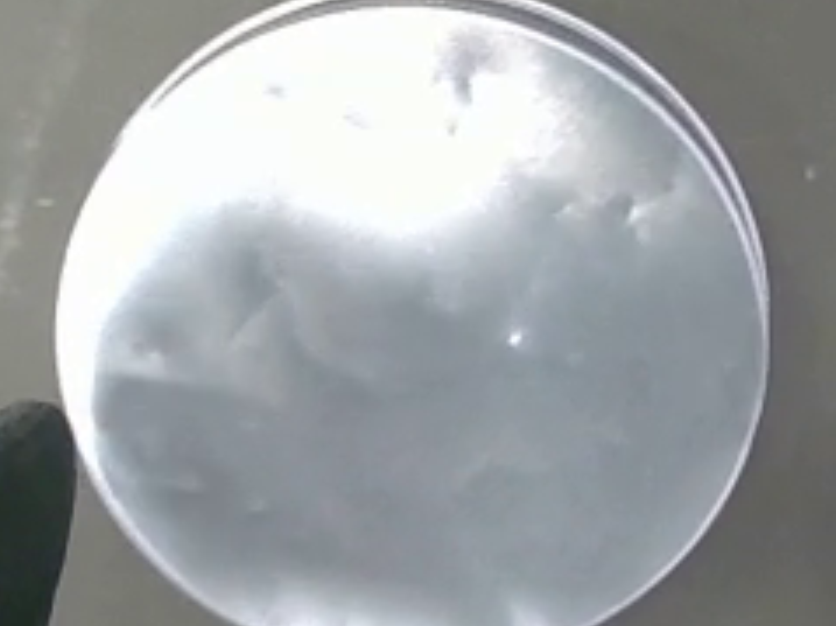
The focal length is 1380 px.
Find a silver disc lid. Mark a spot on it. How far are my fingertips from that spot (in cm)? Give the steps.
Where the fingertips would meet: at (479, 439), depth ≈ 14.9 cm
Silver disc lid: at (418, 292), depth ≈ 16.0 cm
Forward = object depth − fingertip depth = 16.0 − 14.9 = 1.1 cm
Right of the fingertips ≈ -0.7 cm
Down from the fingertips ≈ -1.6 cm
Total distance = √(forward² + right² + down²) = √(1.1² + (-0.7)² + (-1.6)²) = 2.1 cm
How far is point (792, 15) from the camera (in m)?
0.158
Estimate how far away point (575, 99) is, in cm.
15.2
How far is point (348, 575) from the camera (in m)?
0.174
